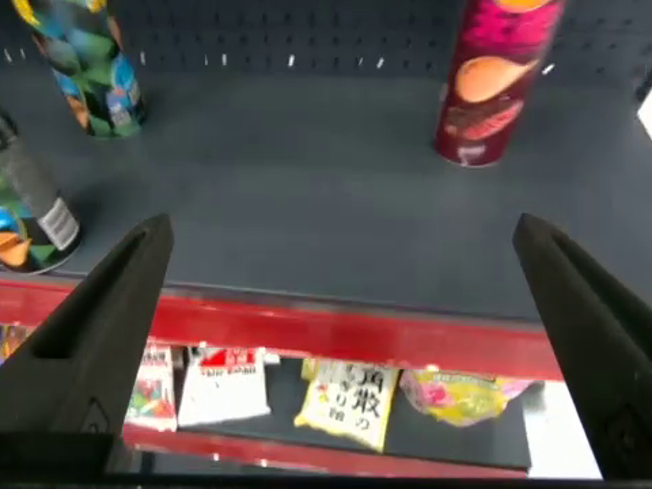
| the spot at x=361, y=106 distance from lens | 45 centimetres |
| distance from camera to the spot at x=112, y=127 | 41 centimetres |
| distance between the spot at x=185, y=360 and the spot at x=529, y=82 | 60 centimetres |
